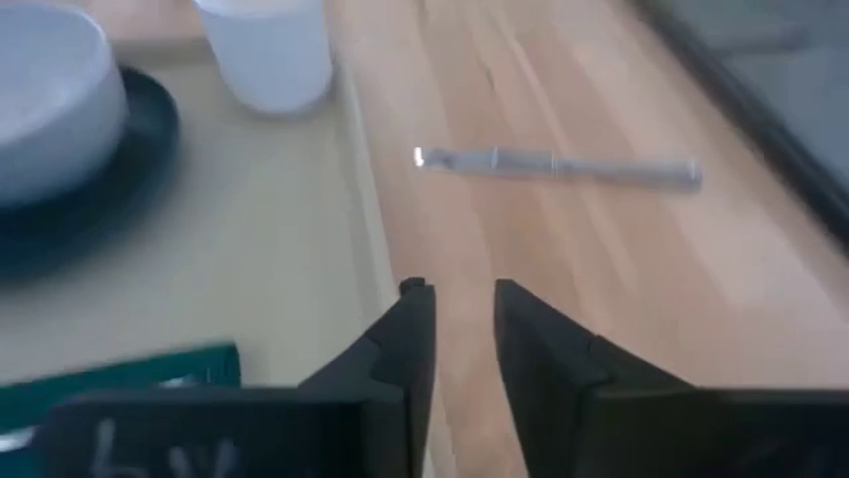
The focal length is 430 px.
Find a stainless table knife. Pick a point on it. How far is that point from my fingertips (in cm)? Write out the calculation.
Where the fingertips would meet: at (463, 312), depth ≈ 10.9 cm
Stainless table knife: at (496, 161), depth ≈ 32.8 cm
Forward = object depth - fingertip depth = 32.8 - 10.9 = 21.9 cm
Right of the fingertips ≈ 4.7 cm
Down from the fingertips ≈ -7.8 cm
Distance = sqrt(forward^2 + right^2 + down^2) = sqrt(21.9^2 + 4.7^2 + (-7.8)^2) = 23.7 cm
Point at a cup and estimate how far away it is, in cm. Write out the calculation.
Location: (267, 33)
Edges: (215, 57), (329, 57)
Apparent size = 329 - 215 = 114 px
Physical size ≈ 7.9 cm
Distance from the camera = focal length * physical size / apparent size = 430 * 7.9 / 114 = 29.8 cm
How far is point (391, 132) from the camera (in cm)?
34.2
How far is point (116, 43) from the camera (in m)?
0.355
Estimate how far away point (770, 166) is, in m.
0.335
